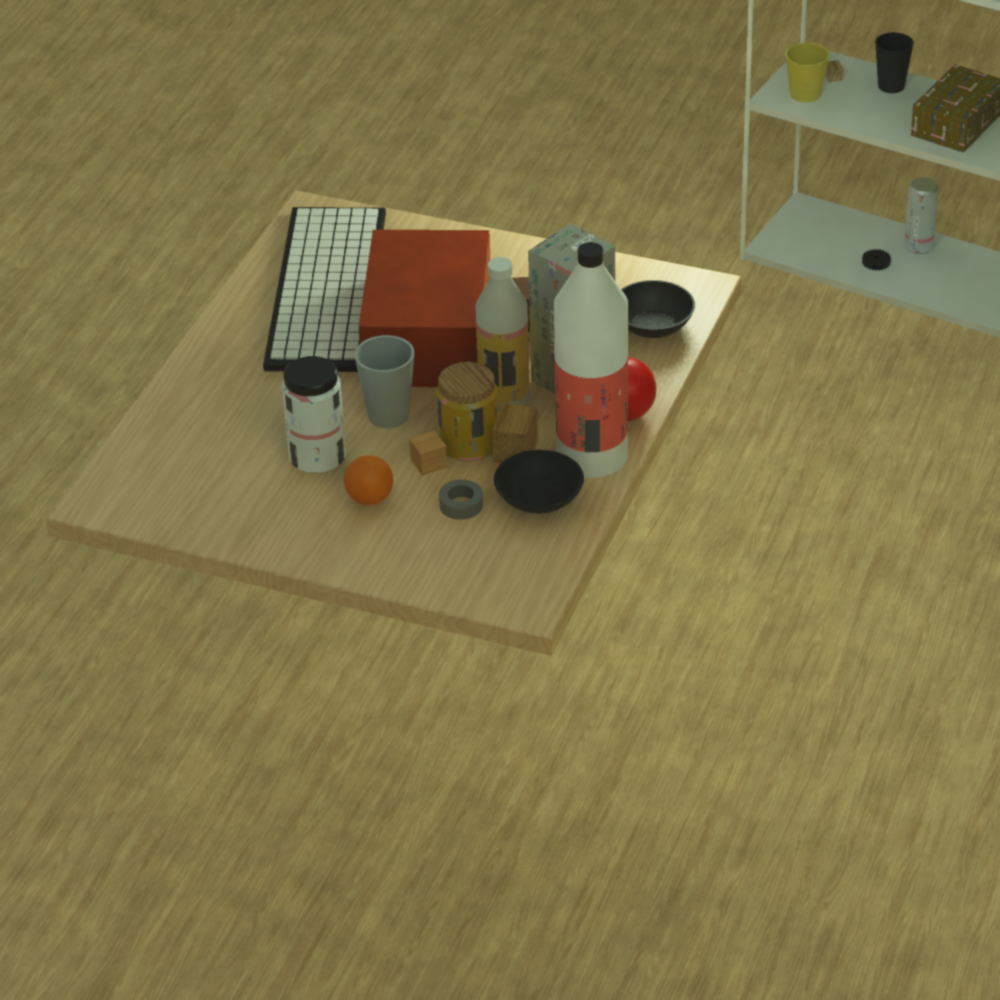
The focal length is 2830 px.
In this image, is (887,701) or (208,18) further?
(208,18)

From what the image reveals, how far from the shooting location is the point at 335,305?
12.250 ft

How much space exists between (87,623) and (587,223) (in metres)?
1.33

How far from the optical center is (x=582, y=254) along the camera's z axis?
329.8 cm

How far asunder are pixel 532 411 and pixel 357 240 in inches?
19.17

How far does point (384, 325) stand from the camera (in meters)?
3.56

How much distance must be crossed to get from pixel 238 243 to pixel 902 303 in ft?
3.97

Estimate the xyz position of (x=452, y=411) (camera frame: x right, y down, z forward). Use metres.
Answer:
(-0.058, -0.108, 3.450)

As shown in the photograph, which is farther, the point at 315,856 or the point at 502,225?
the point at 502,225

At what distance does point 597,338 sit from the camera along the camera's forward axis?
10.942ft

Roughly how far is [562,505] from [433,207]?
1.93 meters

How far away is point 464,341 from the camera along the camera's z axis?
3568 millimetres

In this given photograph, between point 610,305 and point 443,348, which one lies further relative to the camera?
point 443,348

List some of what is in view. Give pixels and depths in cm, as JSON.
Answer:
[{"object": "bottle", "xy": [591, 366], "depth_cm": 336.1}, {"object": "keyboard", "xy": [321, 286], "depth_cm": 376.5}]

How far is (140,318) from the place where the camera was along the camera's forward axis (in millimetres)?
4997

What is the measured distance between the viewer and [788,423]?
4.72m

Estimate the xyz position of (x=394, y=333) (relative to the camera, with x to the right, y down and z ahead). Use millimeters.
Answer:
(-133, -210, 3565)

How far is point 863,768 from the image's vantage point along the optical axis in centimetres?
410.8
